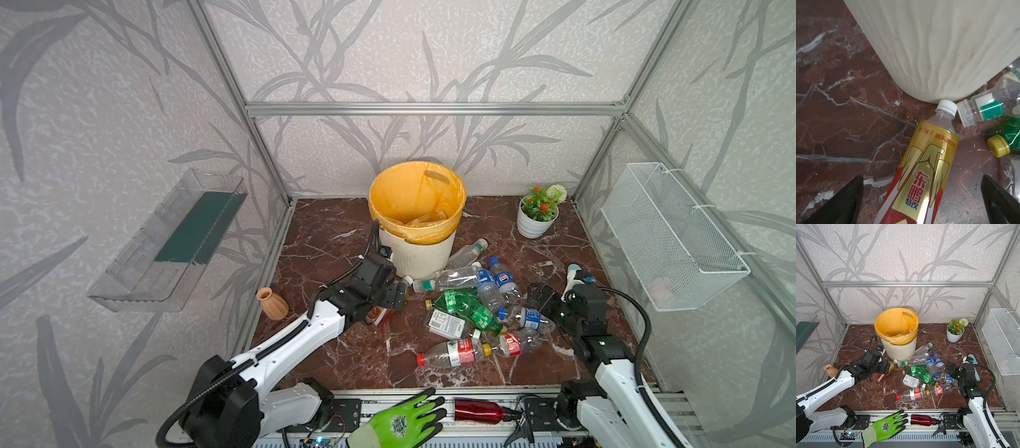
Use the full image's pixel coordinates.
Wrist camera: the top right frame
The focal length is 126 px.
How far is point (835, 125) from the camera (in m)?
0.228
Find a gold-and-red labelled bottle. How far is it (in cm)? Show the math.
Pixel: (930, 165)
Edges: (902, 158), (947, 178)
Size in pixels = √((947 − 902)² + (178 − 158)²) = 49 px
Physical size ≈ 6.3 cm
Distance from the camera = focal length × physical size ÷ size in pixels = 126 × 6.3 ÷ 49 = 16.2 cm
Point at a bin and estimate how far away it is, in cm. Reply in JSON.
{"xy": [937, 48], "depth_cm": 8.8}
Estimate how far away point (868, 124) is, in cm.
22.7
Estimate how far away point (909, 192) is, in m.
0.145
